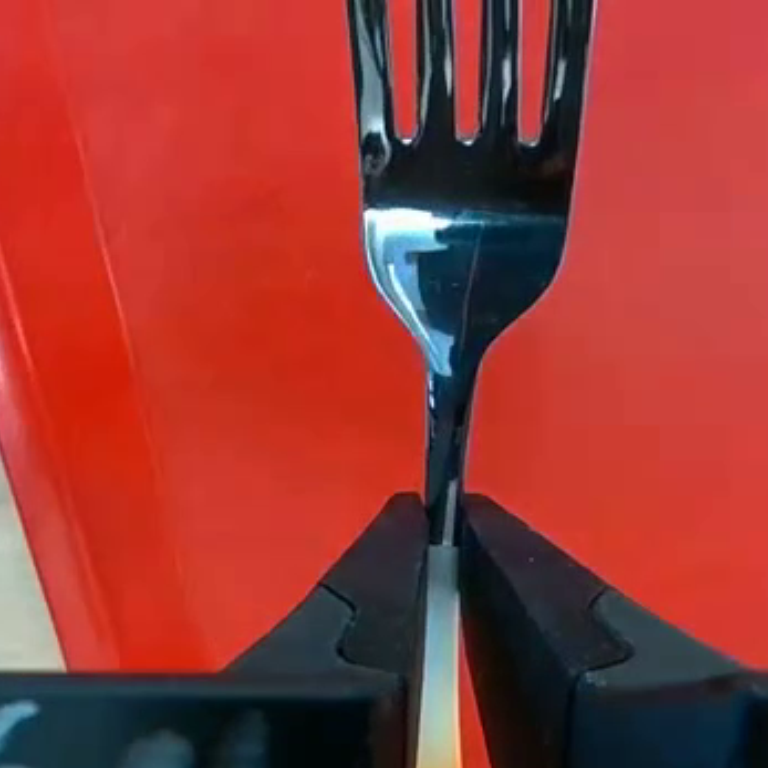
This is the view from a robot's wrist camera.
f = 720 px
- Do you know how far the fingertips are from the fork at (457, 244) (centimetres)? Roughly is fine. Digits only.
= 4
